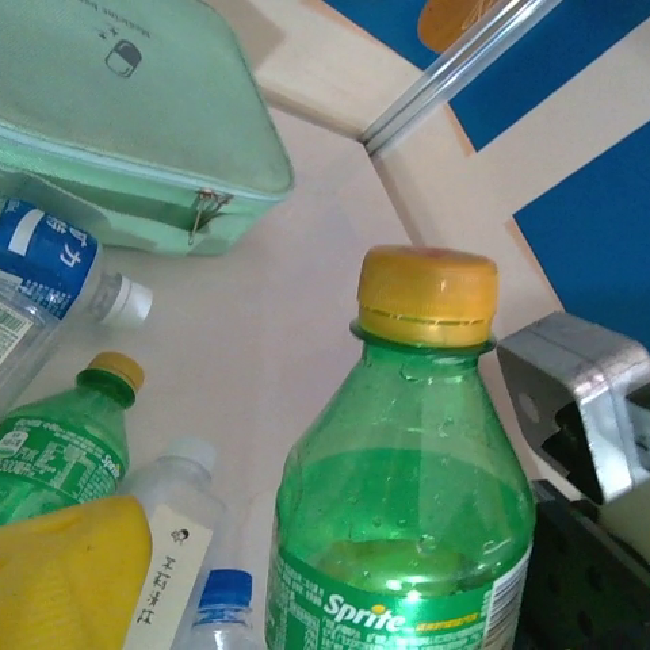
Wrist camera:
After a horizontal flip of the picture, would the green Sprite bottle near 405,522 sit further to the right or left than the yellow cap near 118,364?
left
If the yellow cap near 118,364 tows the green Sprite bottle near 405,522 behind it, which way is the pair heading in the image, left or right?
left
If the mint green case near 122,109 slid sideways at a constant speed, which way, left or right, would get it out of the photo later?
right
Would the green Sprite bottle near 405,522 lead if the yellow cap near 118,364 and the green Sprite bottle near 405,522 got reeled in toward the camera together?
yes
